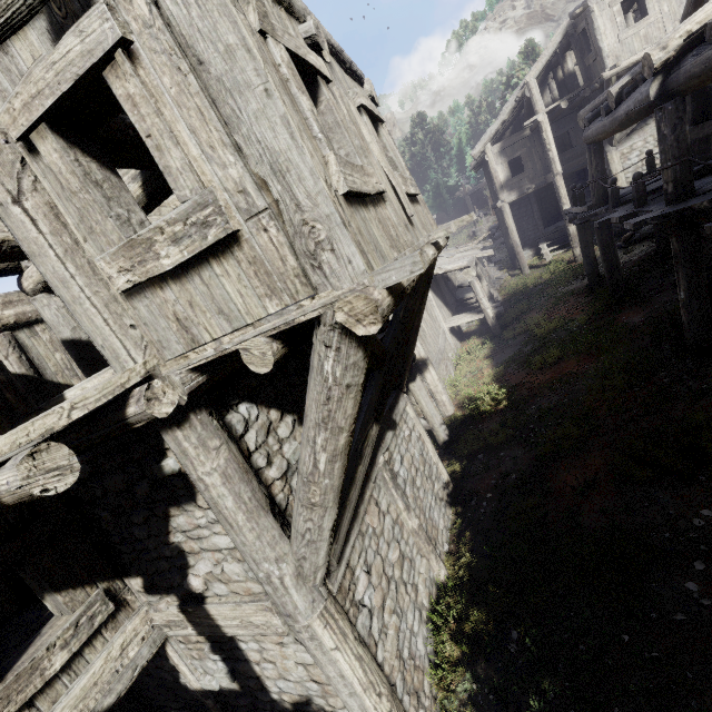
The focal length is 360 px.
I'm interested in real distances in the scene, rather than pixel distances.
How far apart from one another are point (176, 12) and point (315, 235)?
4.84 ft

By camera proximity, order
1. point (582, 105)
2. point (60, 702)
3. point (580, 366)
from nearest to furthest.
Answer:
point (60, 702), point (580, 366), point (582, 105)

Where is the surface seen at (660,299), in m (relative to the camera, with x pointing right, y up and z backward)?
(8.76, 1.62, -10.25)

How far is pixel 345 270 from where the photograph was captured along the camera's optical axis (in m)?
2.38

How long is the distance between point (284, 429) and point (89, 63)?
3711mm

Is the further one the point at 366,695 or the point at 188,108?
the point at 366,695

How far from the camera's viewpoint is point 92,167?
9.51 ft

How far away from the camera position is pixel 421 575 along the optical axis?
19.7 ft

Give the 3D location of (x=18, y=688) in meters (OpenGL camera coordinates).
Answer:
(-3.40, -3.35, -3.59)

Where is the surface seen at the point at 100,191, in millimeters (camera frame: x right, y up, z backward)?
(-2062, 1325, -2875)

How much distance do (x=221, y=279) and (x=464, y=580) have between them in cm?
637

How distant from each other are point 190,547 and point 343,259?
377 centimetres

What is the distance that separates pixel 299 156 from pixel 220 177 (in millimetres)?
613

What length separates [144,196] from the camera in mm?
5312

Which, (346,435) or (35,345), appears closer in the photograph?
(346,435)

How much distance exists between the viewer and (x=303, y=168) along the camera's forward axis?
7.47 ft

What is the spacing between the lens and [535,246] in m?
23.2

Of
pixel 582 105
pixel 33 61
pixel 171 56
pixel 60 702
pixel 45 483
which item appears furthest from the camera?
pixel 582 105

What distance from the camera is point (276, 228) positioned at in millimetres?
2504

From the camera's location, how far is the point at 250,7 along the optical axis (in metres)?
2.50

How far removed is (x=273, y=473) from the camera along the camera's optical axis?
4051 mm

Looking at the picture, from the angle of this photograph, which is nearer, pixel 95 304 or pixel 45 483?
pixel 45 483

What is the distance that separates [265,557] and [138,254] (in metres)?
3.08
